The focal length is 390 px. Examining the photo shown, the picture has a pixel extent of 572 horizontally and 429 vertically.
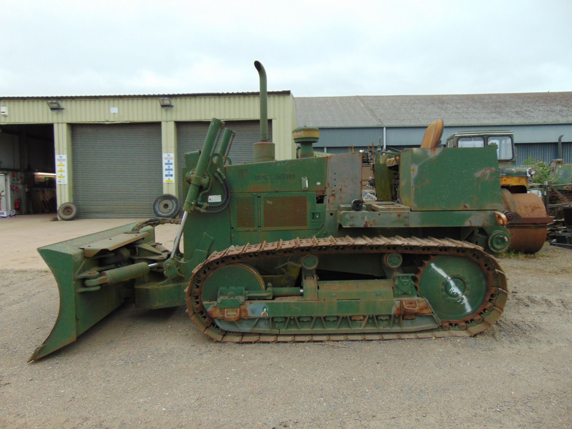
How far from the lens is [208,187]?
4.60m

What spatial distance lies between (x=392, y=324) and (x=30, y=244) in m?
10.5

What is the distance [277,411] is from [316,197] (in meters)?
2.49

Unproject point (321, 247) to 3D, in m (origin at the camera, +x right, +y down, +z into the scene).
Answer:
(0.37, 0.35, 4.06)

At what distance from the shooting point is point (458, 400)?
3.00 meters

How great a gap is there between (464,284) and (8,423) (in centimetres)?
422

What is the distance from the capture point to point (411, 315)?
4161mm

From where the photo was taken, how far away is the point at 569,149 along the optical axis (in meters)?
25.2

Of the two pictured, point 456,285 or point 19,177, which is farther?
point 19,177

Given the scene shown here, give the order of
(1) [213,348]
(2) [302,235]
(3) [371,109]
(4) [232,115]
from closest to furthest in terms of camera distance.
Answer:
(1) [213,348] < (2) [302,235] < (4) [232,115] < (3) [371,109]

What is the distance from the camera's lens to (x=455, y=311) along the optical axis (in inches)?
168

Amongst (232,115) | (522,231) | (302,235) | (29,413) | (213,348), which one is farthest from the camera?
(232,115)

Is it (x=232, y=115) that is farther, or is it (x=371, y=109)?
(x=371, y=109)

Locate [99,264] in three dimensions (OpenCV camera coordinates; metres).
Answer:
(-2.14, 0.57, 4.49)

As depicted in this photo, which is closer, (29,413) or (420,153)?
(29,413)

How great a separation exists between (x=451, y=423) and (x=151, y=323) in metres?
3.46

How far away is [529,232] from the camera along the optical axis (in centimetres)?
817

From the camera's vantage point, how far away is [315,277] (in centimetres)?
419

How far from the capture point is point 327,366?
3.57 meters

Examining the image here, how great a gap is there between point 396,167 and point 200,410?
11.9 feet

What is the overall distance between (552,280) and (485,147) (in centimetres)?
366

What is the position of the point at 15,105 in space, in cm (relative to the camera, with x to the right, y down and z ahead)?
(-1144, -461, 1657)

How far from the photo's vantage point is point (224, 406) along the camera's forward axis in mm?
2967
